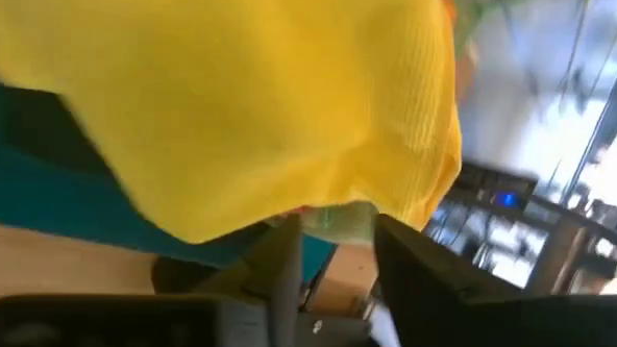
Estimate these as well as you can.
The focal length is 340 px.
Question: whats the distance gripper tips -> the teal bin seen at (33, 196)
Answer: 11.6 centimeters

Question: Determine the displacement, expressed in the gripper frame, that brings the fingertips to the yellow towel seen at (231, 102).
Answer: 3.5 centimeters to the left / 3.6 centimeters up / 1.7 centimeters forward

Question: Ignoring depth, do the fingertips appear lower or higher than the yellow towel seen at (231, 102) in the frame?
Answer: lower

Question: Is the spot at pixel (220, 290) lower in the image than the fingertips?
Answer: yes

